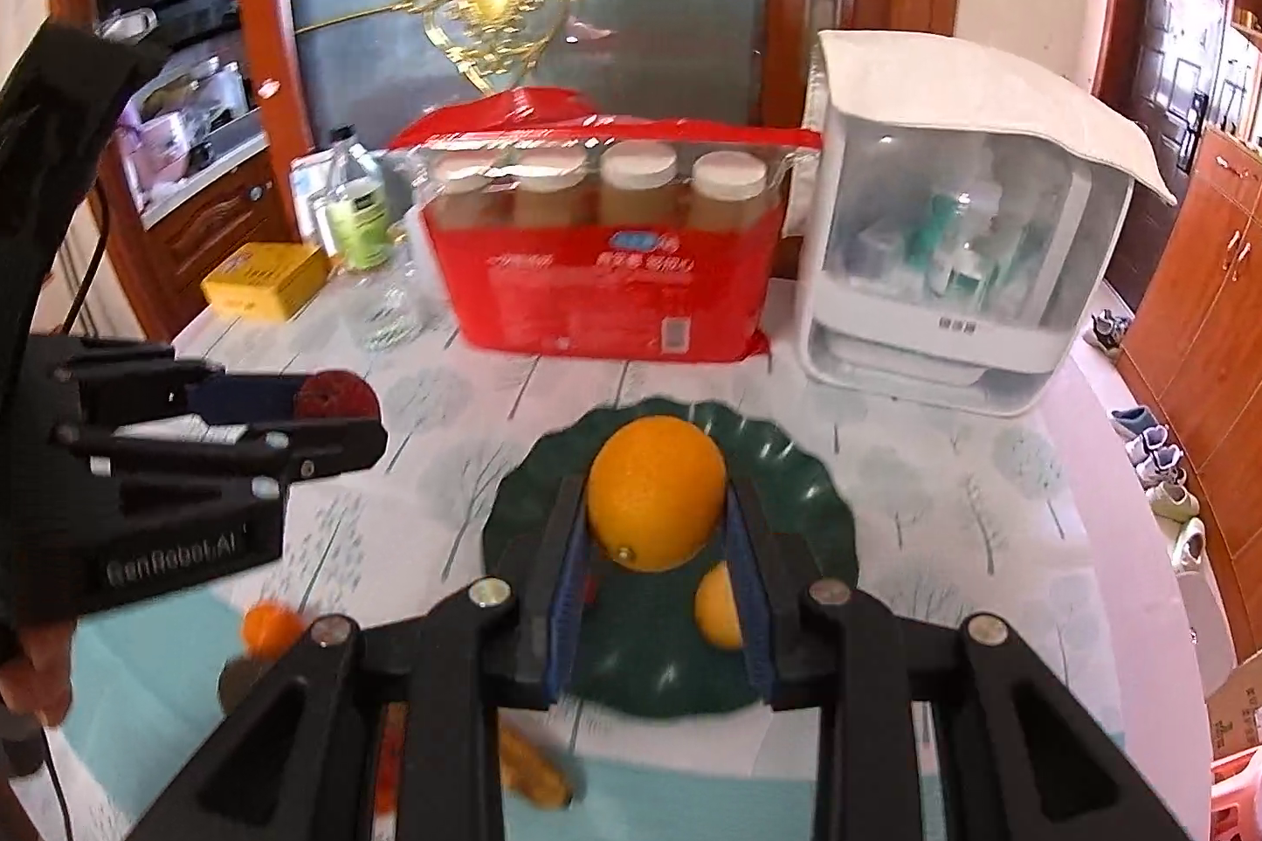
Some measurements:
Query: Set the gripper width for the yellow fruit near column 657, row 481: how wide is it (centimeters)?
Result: Approximately 2.9 cm
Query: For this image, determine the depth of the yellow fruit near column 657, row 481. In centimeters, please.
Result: Approximately 10.5 cm
